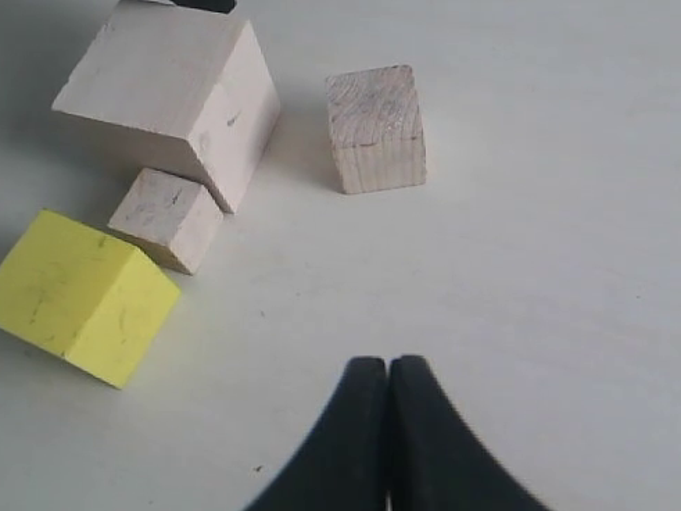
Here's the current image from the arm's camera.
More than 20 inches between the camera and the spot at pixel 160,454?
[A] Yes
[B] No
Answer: B
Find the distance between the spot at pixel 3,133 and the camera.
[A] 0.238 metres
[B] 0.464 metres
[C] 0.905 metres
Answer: B
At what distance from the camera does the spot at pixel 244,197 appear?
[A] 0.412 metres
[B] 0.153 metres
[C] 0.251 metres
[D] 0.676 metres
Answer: A
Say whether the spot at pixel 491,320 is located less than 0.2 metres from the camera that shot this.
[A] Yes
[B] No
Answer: B
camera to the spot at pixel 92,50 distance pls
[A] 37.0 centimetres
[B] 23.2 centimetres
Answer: A
